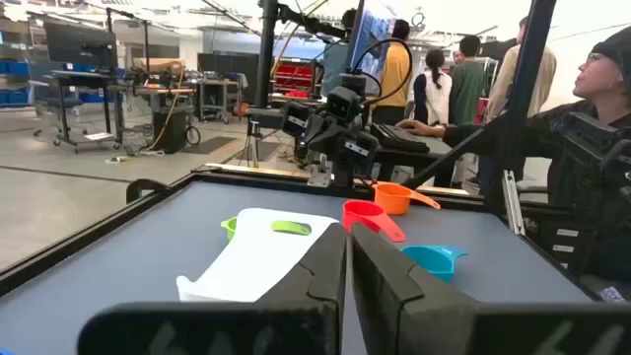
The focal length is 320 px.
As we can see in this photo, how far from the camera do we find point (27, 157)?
4140 millimetres

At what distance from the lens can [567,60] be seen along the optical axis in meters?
3.67

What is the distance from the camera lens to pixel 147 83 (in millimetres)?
5177

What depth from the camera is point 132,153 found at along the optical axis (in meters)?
4.78

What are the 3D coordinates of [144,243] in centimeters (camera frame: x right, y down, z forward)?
(-27.2, 9.7, 49.5)

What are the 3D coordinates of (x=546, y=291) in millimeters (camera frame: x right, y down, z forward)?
(331, 160, 458)

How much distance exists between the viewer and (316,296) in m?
0.06

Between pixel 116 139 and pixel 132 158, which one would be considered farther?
pixel 116 139

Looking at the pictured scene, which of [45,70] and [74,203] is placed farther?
[45,70]

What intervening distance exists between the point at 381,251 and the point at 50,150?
5.91 m

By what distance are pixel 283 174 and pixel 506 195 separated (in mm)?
551

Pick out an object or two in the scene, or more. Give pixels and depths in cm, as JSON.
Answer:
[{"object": "white cutting board", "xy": [262, 258], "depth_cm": 42.2}]

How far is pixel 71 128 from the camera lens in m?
5.25

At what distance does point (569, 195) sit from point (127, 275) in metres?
1.00

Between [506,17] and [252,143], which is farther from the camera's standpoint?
[506,17]

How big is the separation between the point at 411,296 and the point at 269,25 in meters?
1.28

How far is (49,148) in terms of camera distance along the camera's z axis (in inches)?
182.39

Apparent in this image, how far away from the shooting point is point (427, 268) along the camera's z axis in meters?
0.47
